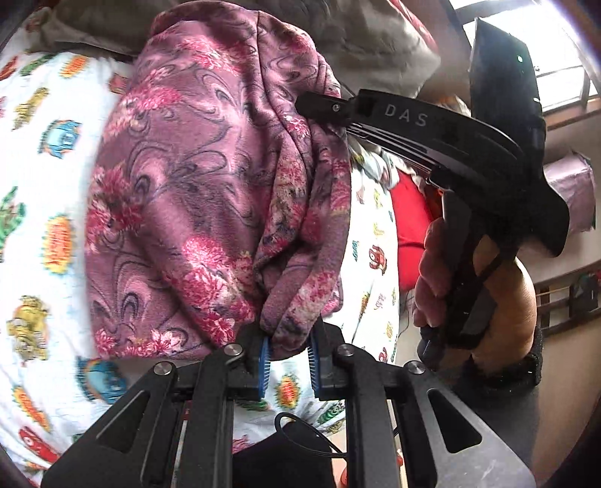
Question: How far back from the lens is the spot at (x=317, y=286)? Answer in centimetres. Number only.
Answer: 10.0

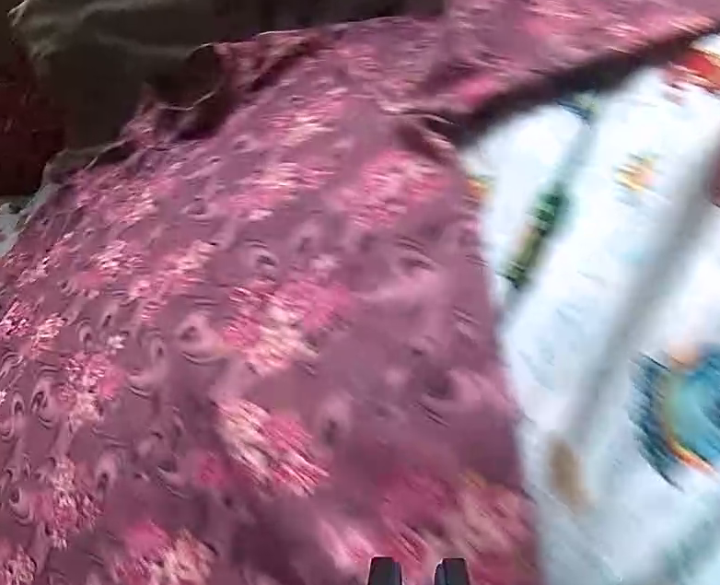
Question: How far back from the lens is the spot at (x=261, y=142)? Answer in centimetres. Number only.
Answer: 36.4

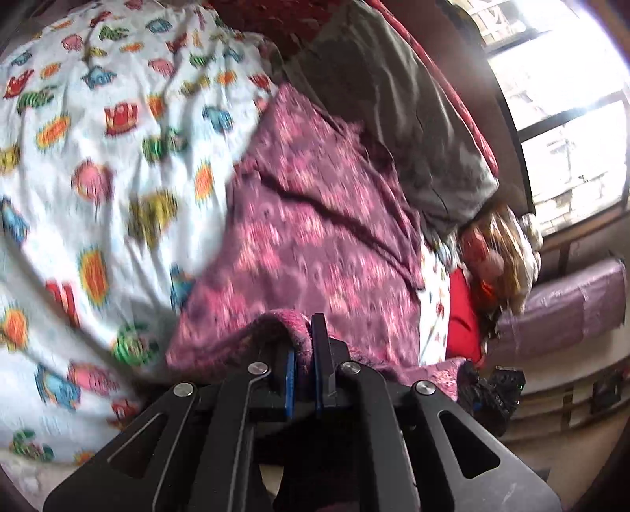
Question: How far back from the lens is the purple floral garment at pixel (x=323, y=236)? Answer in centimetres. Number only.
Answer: 30.6

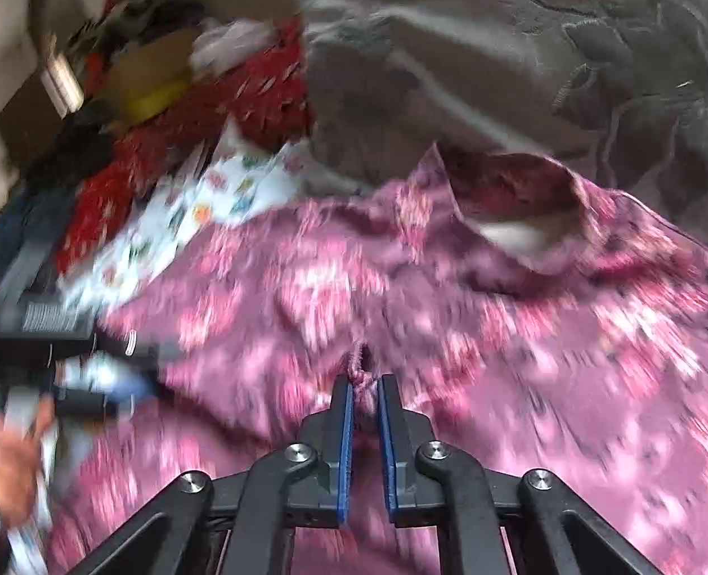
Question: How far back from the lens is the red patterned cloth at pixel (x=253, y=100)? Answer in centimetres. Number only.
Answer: 51.3

